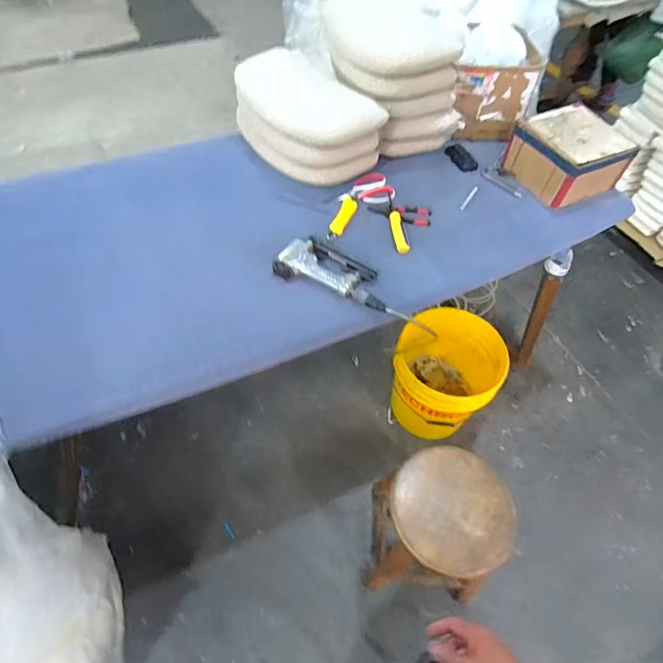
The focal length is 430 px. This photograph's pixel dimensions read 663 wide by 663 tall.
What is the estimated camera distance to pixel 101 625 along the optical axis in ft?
3.19

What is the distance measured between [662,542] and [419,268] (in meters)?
1.22

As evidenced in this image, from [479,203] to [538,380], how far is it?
88.2cm

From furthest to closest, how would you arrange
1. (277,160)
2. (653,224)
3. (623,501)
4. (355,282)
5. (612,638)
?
(653,224)
(623,501)
(612,638)
(277,160)
(355,282)

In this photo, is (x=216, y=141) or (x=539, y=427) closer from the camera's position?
(x=216, y=141)

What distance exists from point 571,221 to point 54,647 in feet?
4.97

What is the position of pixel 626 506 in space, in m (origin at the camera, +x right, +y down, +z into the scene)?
(0.969, 0.575, 1.408)

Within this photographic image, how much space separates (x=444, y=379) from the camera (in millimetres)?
1547

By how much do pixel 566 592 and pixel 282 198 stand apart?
54.54 inches

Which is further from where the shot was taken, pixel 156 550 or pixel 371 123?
pixel 156 550

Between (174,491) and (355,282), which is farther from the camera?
(174,491)

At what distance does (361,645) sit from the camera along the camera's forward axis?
3.887 ft

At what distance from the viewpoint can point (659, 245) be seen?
201.5cm

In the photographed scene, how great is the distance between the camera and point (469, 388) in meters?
1.56

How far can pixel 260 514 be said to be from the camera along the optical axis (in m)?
1.37

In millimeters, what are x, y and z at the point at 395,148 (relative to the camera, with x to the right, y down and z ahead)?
(174, -492, 1156)

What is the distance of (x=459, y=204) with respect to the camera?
3.613 ft

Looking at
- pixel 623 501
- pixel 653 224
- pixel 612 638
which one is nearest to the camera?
pixel 612 638

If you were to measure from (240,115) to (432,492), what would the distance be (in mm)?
1100

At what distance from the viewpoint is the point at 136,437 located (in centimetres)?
147.3

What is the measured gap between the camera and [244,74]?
1.15 m

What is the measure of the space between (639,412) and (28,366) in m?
1.92

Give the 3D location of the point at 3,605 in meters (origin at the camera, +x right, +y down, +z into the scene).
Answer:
(-0.612, 0.512, 0.800)
